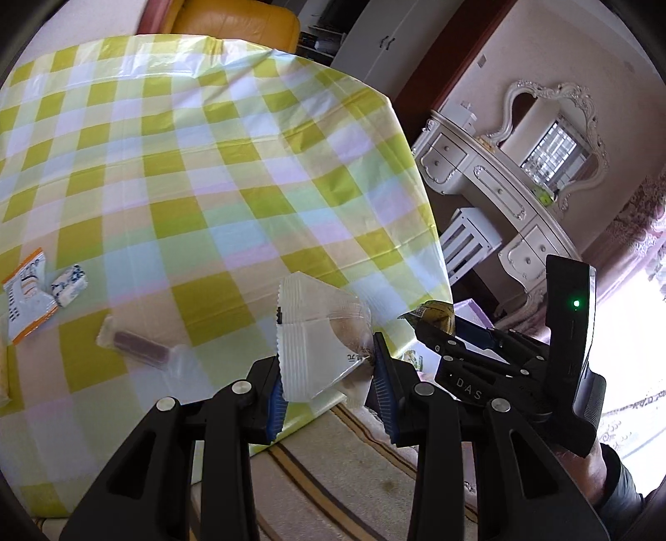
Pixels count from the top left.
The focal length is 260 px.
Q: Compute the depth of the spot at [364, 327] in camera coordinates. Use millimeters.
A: 114 millimeters
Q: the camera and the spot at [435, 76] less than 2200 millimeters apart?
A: yes
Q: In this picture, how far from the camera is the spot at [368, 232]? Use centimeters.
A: 34 centimeters
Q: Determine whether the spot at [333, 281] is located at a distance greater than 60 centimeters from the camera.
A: no
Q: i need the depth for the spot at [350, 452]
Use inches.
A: 6 inches
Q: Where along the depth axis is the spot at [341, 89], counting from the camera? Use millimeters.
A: 357 millimeters
